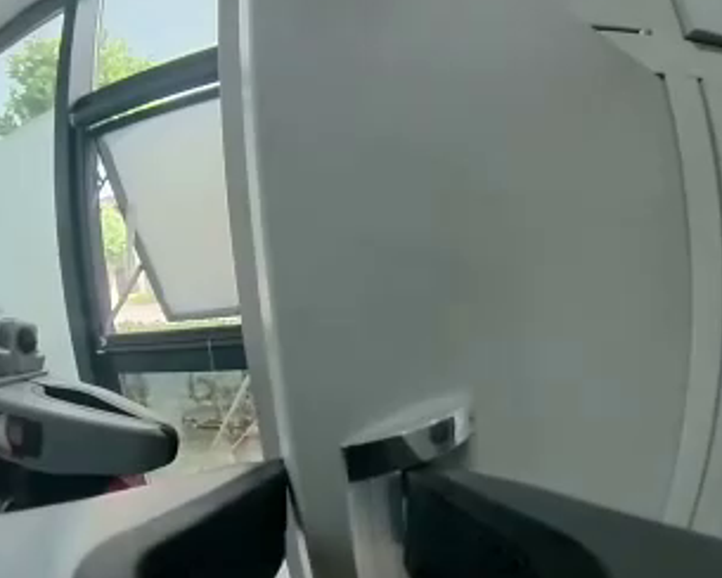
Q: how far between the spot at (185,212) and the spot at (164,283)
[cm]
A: approximately 25.7 cm
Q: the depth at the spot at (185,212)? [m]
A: approximately 1.075 m
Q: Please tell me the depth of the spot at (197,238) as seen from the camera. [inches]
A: approximately 42.6 in
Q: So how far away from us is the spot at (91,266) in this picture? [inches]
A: approximately 41.2 in
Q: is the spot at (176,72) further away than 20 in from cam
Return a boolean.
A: true
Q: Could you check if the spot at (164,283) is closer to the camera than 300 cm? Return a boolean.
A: true
